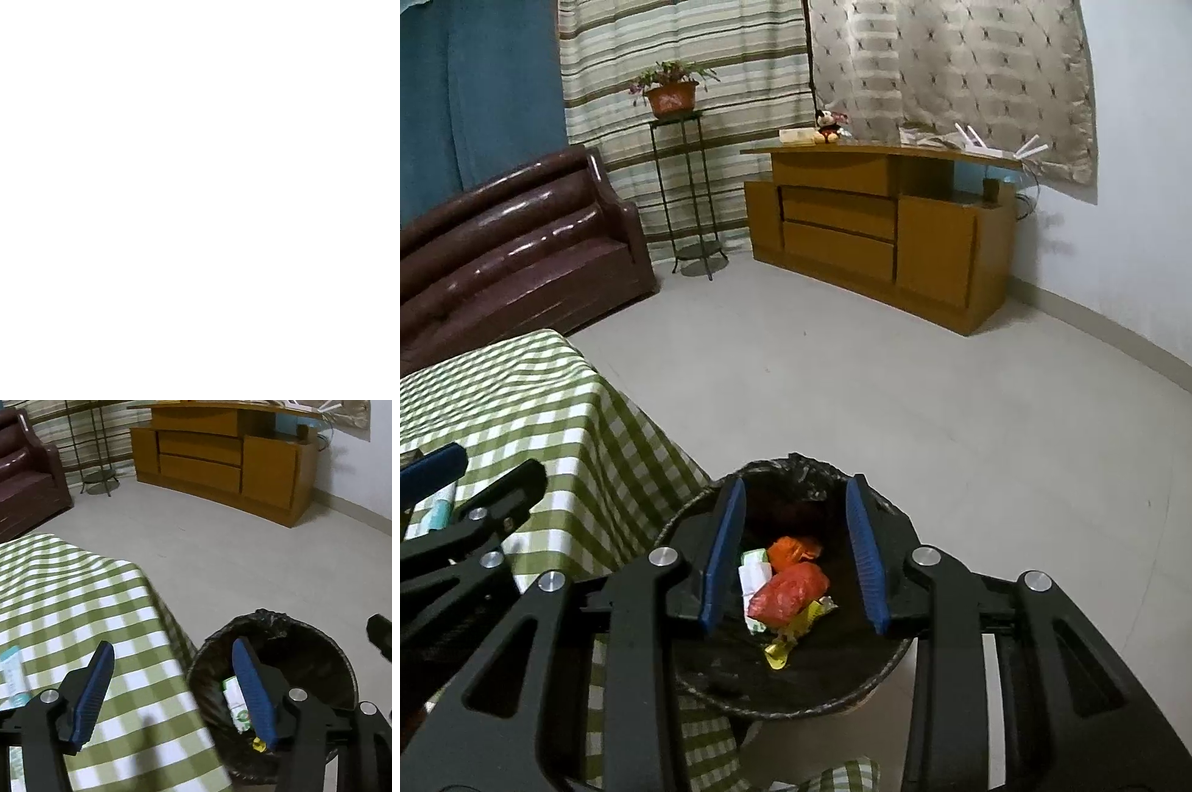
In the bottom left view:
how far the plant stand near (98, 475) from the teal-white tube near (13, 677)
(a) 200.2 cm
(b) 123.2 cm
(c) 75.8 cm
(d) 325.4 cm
a
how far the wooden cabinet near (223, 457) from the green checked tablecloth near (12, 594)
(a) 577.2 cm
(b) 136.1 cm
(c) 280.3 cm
b
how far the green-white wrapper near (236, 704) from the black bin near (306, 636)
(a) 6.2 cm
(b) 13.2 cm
b
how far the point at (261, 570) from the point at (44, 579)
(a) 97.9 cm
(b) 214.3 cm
a
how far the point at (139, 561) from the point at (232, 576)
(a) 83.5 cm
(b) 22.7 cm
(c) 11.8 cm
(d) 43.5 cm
d
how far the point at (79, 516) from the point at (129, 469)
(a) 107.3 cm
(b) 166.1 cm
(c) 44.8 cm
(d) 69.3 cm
d
